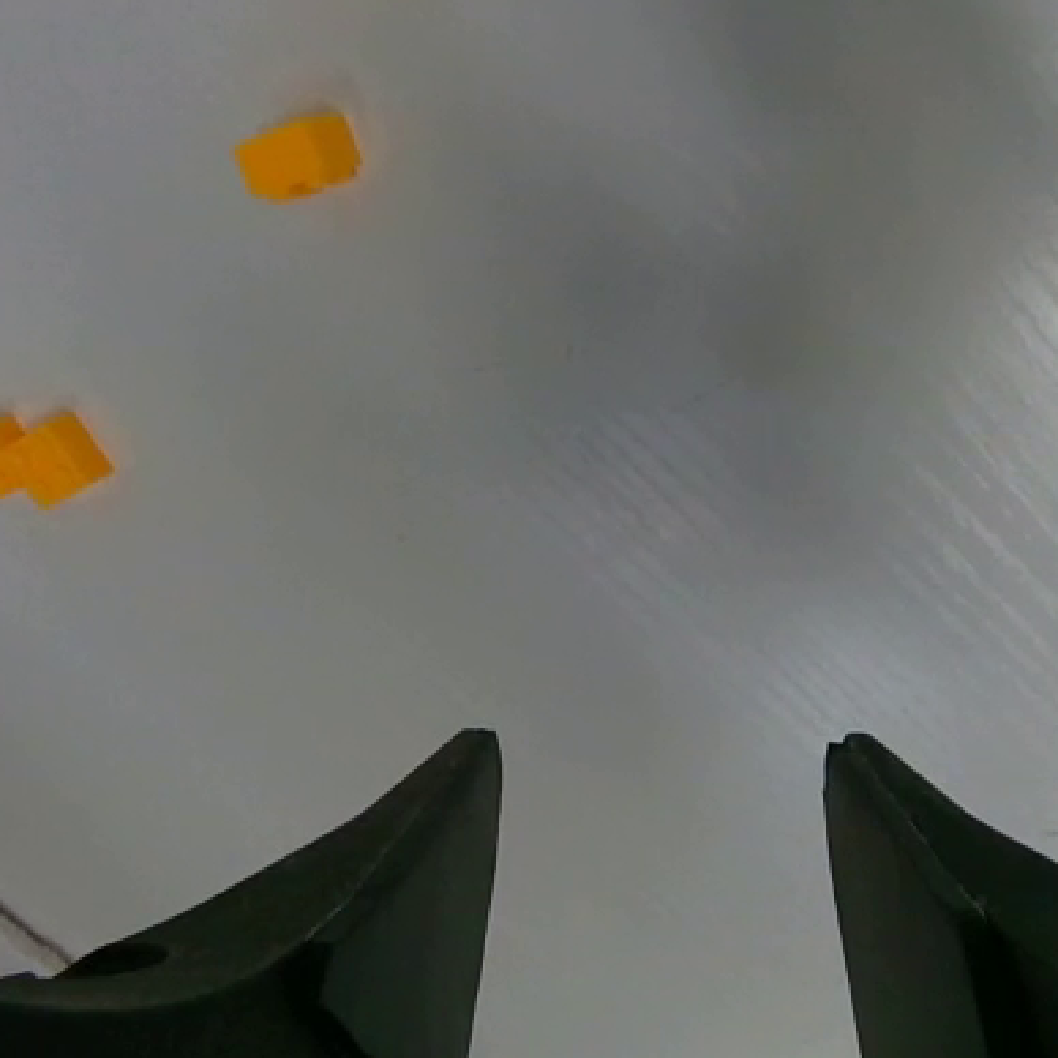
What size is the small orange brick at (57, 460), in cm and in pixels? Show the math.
Actual size ≈ 1.9 cm
Endpoints: (22, 484), (92, 437)
Size in pixels = √((92 - 22)² + (484 - 437)²) = 84 px
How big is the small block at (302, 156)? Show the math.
Actual size ≈ 2.2 cm
Endpoints: (242, 177), (356, 139)
Size in pixels = √((356 - 242)² + (177 - 139)²) = 120 px
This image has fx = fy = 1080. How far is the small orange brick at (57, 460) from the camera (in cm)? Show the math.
Distance from the camera = focal length × actual size / size in pixels = 1080 × 1.9 / 84 = 24.4 cm
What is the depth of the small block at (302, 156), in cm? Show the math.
Distance from the camera = focal length × actual size / size in pixels = 1080 × 2.2 / 120 = 19.8 cm
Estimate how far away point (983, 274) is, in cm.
18.9
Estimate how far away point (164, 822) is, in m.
0.289
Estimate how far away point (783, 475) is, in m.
0.213
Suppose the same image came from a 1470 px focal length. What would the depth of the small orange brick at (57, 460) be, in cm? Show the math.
Distance from the camera = focal length × actual size / size in pixels = 1470 × 1.9 / 84 = 33.2 cm
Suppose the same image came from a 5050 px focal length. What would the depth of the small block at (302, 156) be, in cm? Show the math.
Distance from the camera = focal length × actual size / size in pixels = 5050 × 2.2 / 120 = 92.6 cm
